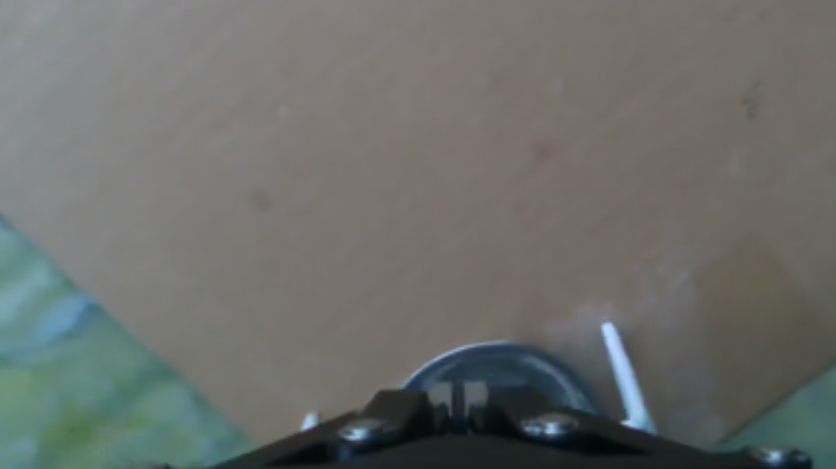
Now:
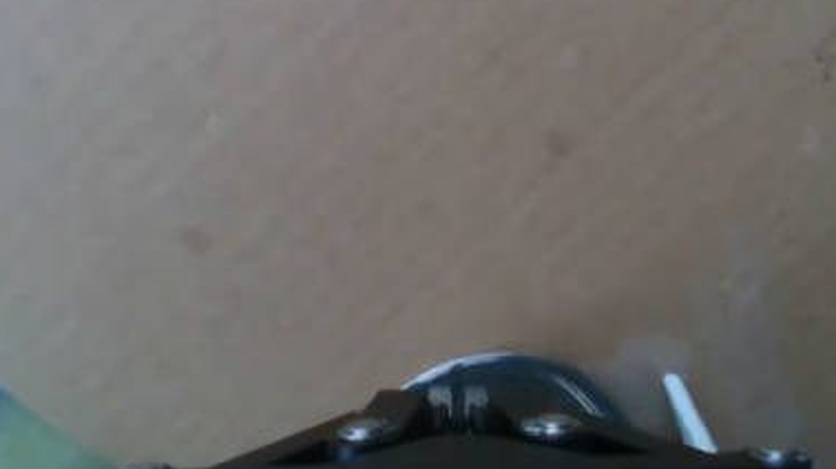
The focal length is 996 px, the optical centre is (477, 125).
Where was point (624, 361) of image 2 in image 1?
[576, 324]
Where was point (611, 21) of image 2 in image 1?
[586, 60]
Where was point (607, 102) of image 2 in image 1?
[579, 122]
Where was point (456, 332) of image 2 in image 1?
[449, 290]
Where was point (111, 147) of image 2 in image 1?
[200, 125]
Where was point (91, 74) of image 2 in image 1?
[191, 69]
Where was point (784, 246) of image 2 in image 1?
[709, 245]
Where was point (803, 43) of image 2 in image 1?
[733, 89]
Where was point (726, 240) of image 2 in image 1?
[664, 236]
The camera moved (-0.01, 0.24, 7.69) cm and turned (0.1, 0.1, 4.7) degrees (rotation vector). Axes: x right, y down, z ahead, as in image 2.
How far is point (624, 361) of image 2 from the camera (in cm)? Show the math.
Same point in image 1: (576, 324)
Lens distortion: small
Corrected for the turn = (576, 324) rotated by (-0.1, -0.1, -4.7) degrees = (590, 317)
Disparity in y = 317 − 361 = -44 px
Pixels from centre = 317 − 125 = 192 px
Depth = (focal length × move down − pixels from centre × move ahead) ÷ disparity = (996 × 0.24 − 192 × 7.69) ÷ (-44) = (239.04 − 1476.48) ÷ (-44) = -1237.44 ÷ (-44) = 28.1 cm
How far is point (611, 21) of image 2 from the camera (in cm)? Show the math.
Same point in image 1: (586, 60)
Lens distortion: small
Corrected for the turn = (586, 60) rotated by (-0.1, -0.1, -4.7) degrees = (579, 53)
Disparity in x = 579 − 611 = -32 px
Pixels from centre = 579 − 477 = 102 px
Depth = (focal length × move right − pixels from centre × move ahead) ÷ disparity = (996 × (-0.01) − 102 × 7.69) ÷ (-32) = (-9.96 − 784.38) ÷ (-32) = -794.34 ÷ (-32) = 24.8 cm
